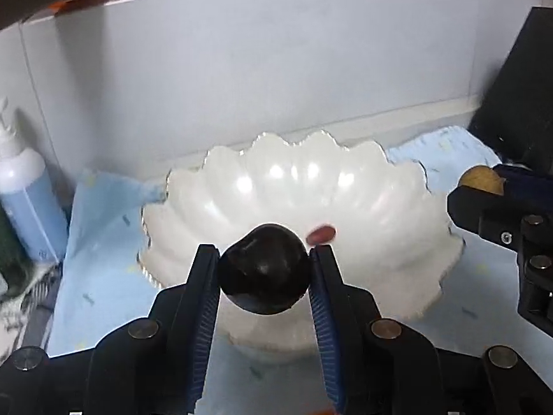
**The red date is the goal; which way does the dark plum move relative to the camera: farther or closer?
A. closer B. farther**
B. farther

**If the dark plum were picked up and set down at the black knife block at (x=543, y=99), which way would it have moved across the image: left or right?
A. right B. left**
A. right

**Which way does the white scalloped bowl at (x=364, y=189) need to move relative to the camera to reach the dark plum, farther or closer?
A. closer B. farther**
A. closer

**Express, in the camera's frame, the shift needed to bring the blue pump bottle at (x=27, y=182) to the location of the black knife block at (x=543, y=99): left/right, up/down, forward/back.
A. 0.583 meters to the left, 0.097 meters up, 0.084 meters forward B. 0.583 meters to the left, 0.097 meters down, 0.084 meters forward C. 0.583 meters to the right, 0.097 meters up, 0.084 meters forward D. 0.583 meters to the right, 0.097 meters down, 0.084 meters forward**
C. 0.583 meters to the right, 0.097 meters up, 0.084 meters forward

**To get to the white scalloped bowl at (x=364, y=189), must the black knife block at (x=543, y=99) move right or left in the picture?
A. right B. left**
B. left

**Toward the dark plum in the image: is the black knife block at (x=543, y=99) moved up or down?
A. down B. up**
A. down

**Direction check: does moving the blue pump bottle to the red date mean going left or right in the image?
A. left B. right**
B. right

